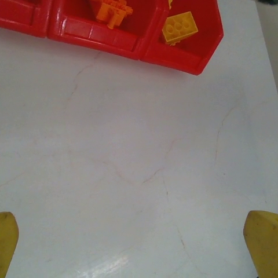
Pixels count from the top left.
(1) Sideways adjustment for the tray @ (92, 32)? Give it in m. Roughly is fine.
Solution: left: 0.04
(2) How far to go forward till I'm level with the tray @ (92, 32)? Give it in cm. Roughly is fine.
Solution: 21
